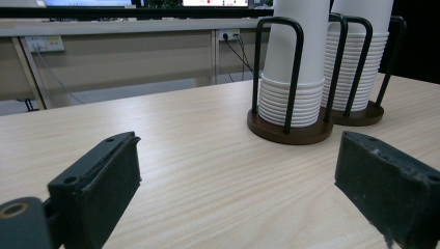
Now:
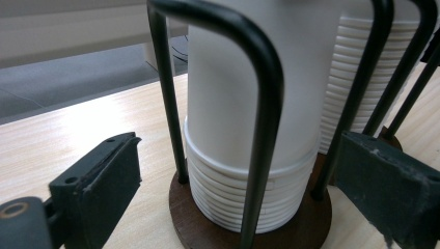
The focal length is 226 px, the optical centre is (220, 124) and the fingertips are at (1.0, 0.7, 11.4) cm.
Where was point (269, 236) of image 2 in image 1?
[298, 129]
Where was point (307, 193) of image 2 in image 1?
[320, 120]
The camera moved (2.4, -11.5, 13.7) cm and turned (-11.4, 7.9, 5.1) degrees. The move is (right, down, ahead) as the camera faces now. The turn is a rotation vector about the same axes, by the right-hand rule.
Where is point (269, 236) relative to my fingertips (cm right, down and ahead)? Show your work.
Same point in image 1: (298, 129)
Lens distortion: small
Corrected for the turn = (298, 129) rotated by (11.4, -7.9, -5.1) degrees = (264, 79)
Disparity in y = 79 − 236 = -157 px
Pixels from centre = 79 − 124 = -45 px
Depth = (focal length × move down − pixels from centre × move ahead) ÷ disparity = (226 × (-11.5) − (-45) × 13.7) ÷ (-157) = (-2599 − (-616.5)) ÷ (-157) = -1982.5 ÷ (-157) = 12.6 cm
Right of the camera = (x − centre x) × depth ÷ focal length = (269 − 220) × 12.6 ÷ 226 = 2.7 cm
Down from the camera = (y − centre y) × depth ÷ focal length = (236 − 124) × 12.6 ÷ 226 = 6.2 cm
From the fingertips = (right, down, depth) − fingertips = (2.7, 6.2, 12.6) − (1.0, 0.7, 11.4) = (1.7, 5.5, 1.2) cm
Between the fingers? no
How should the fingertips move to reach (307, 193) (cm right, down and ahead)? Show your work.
Same point in image 1: (320, 120)
Lens distortion: small
Corrected for the turn = (320, 120) rotated by (11.4, -7.9, -5.1) degrees = (284, 68)
Disparity in y = 68 − 193 = -125 px
Pixels from centre = 68 − 124 = -56 px
Depth = (focal length × move down − pixels from centre × move ahead) ÷ disparity = (226 × (-11.5) − (-56) × 13.7) ÷ (-125) = (-2599 − (-767.2)) ÷ (-125) = -1831.8 ÷ (-125) = 14.7 cm
Right of the camera = (x − centre x) × depth ÷ focal length = (307 − 220) × 14.7 ÷ 226 = 5.7 cm
Down from the camera = (y − centre y) × depth ÷ focal length = (193 − 124) × 14.7 ÷ 226 = 4.5 cm
From the fingertips = (right, down, depth) − fingertips = (5.7, 4.5, 14.7) − (1.0, 0.7, 11.4) = (4.7, 3.8, 3.3) cm
Between the fingers? no
